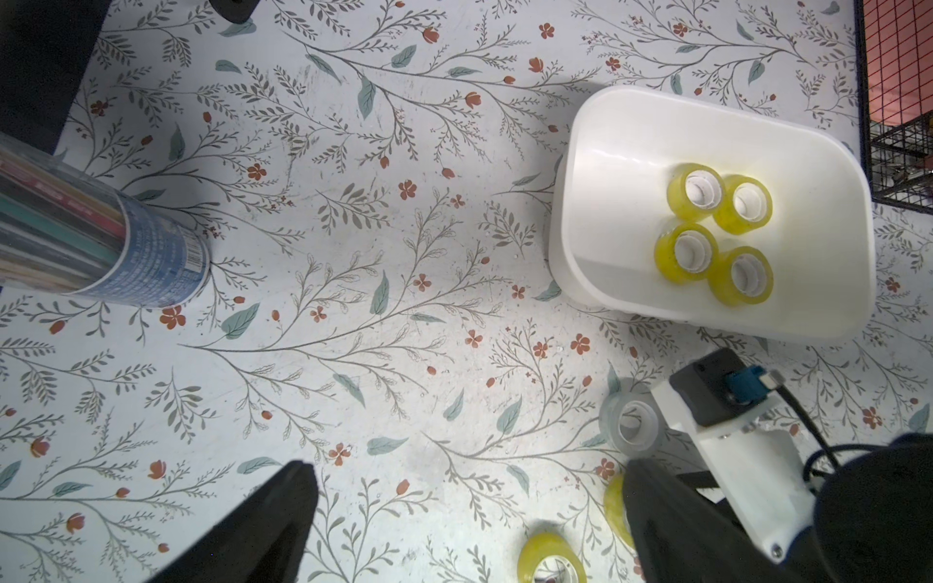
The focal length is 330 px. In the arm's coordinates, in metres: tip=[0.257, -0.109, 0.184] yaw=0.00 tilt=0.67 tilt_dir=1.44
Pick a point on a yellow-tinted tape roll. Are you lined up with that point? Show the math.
Yellow-tinted tape roll: pixel (740, 272)
Going straight down, the gripper lands at: (443, 401)
Error right in the image ≈ 0.273 m
Error up in the image ≈ 0.106 m
Image right, in the arm's axes = (cos(yaw), sin(yaw)) = (cos(0.00), sin(0.00)) = (1.000, 0.000)
Image up, in the arm's axes = (-sin(yaw), cos(yaw)) = (0.000, 1.000)
Move = error right × image right + error up × image up = 0.273 × (1.000, 0.000) + 0.106 × (0.000, 1.000) = (0.273, 0.106) m
Target = tip + move = (0.257, -0.109) + (0.273, 0.106) = (0.530, -0.003) m
Length of the move = √(0.273² + 0.106²) = 0.293 m
Lined up (within 0.02 m)? 0.293 ≥ 0.02, so no
